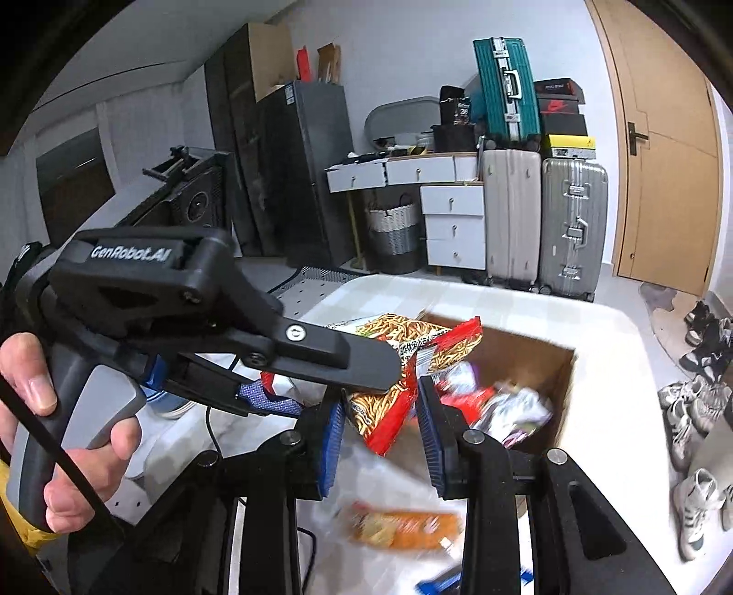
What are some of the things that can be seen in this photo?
There are snack packets, a cardboard box, a hand-held gripper, suitcases, a set of drawers, shoes and a door.
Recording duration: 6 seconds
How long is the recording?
6 seconds
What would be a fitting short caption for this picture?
Gripper holding a snack packet
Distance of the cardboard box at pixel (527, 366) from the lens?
11.5 inches
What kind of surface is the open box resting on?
It is resting on a white table in a room.
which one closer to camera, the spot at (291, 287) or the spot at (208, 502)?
the spot at (208, 502)
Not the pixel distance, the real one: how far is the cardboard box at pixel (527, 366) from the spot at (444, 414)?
9.7 inches
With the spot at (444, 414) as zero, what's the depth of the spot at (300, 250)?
90.6 inches
